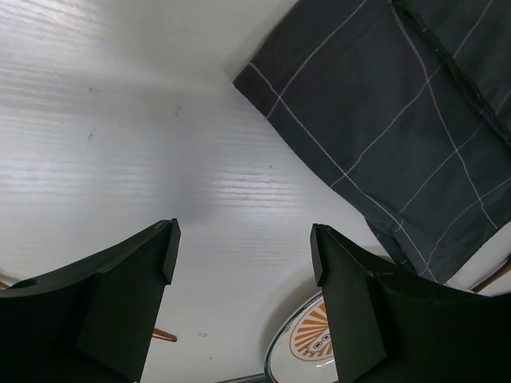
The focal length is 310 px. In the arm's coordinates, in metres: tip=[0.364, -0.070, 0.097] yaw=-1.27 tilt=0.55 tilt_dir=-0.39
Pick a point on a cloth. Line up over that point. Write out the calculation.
Cloth: at (400, 124)
Going straight down, the gripper lands at: (205, 169)
Offset right in the picture ~ 0.155 m
Offset up in the picture ~ 0.021 m
Picture right, in the arm's axes = (cos(yaw), sin(yaw)) = (cos(-1.27), sin(-1.27)) = (0.296, -0.955)
Picture up, in the arm's axes = (-sin(yaw), cos(yaw)) = (0.955, 0.296)
Move = offset right * picture right + offset up * picture up = 0.155 * (0.296, -0.955) + 0.021 * (0.955, 0.296) = (0.066, -0.142) m
New position = tip + move = (0.364, -0.070) + (0.066, -0.142) = (0.430, -0.212) m
Distance to move = sqrt(0.066**2 + (-0.142)**2) = 0.157 m
Already lined up (within 0.02 m)? 0.157 >= 0.02, so no
